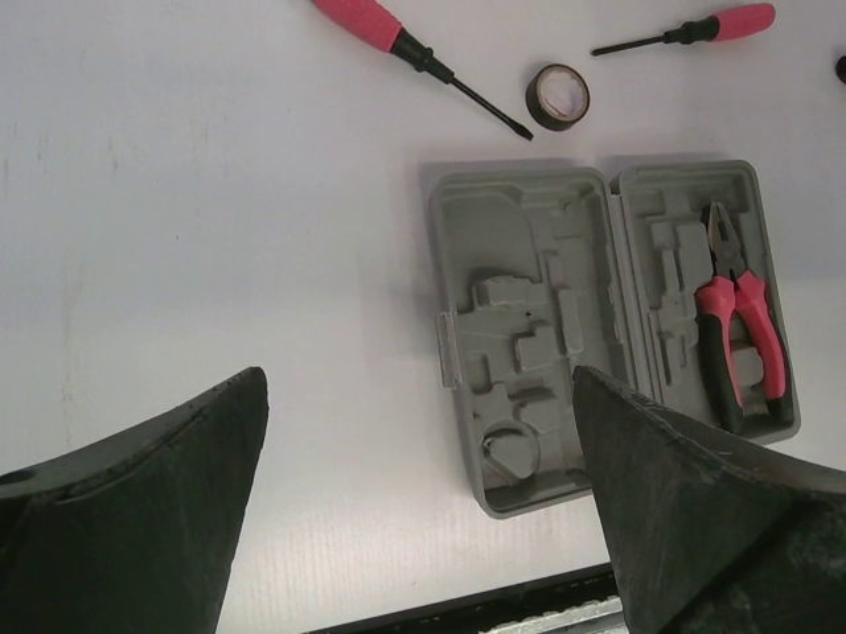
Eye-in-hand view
Q: Because of the small screwdriver @ (x=735, y=23), which side of the frame is the safe lane, left or right?
A) left B) right
A: A) left
Q: If the photo were rotated a quarter turn counterclockwise, would the grey case @ (x=571, y=270) end up nearer the top or bottom?
A) bottom B) top
A: B) top
